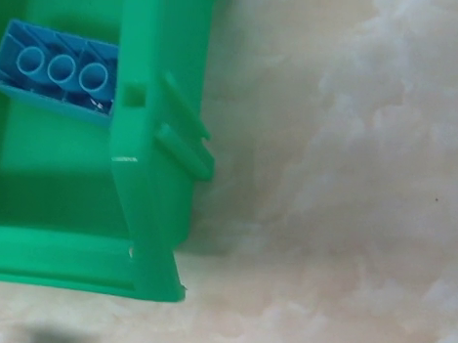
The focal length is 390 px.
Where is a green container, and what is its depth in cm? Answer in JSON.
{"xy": [56, 199], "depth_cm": 18.3}
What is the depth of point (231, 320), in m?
0.165
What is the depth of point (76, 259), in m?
0.132
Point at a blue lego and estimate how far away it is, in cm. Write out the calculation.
Location: (62, 72)
Endpoints: (45, 108), (65, 33)
Apparent size = √((65 - 45)² + (108 - 33)²) = 78 px
True size ≈ 3.5 cm
Depth = focal length × true size / apparent size = 390 × 3.5 / 78 = 17.5 cm
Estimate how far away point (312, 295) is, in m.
0.161
